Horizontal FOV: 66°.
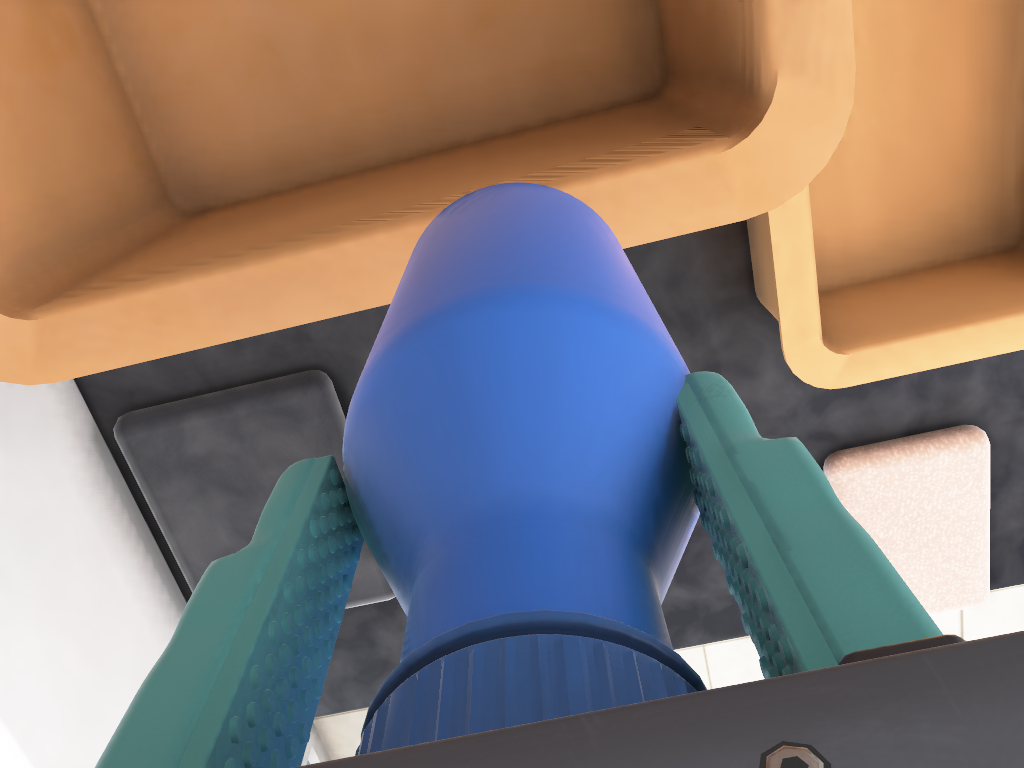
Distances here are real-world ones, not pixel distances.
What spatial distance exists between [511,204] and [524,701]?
0.508ft

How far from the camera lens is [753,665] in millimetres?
1916

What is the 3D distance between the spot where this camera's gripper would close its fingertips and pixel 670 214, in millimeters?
216

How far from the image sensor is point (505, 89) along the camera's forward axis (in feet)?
1.736

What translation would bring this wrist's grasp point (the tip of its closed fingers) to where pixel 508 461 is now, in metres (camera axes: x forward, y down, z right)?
(-0.038, -0.004, 0.000)

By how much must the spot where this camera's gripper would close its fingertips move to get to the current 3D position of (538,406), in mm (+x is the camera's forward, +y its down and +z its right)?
(-31, -11, 5)

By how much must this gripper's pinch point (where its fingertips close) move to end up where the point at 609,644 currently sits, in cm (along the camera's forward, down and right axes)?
(-7.1, 1.2, 1.1)

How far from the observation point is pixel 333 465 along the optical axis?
14.9 centimetres

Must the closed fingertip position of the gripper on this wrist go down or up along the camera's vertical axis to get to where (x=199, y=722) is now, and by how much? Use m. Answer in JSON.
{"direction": "down", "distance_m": 0.025}

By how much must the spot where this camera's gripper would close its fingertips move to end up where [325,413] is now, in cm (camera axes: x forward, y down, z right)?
(45.7, 0.8, -14.3)

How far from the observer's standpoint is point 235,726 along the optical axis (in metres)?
0.093

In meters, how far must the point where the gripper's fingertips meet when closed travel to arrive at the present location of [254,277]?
0.234

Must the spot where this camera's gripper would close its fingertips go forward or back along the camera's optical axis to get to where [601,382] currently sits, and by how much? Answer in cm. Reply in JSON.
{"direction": "back", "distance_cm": 2.5}

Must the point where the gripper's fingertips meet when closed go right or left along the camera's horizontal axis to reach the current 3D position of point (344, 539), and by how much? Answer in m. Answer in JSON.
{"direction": "left", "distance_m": 0.030}

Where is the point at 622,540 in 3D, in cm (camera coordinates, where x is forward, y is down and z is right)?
(10.9, 2.1, 1.5)

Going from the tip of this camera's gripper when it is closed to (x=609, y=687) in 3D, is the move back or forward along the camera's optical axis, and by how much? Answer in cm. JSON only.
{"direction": "back", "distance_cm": 7.7}

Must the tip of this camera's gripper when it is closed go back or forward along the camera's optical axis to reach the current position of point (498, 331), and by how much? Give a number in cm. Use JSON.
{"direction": "back", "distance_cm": 2.0}

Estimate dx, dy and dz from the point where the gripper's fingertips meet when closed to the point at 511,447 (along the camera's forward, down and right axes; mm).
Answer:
(-36, -6, 0)

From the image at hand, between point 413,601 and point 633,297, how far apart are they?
0.259ft

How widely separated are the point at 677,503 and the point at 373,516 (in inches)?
1.96
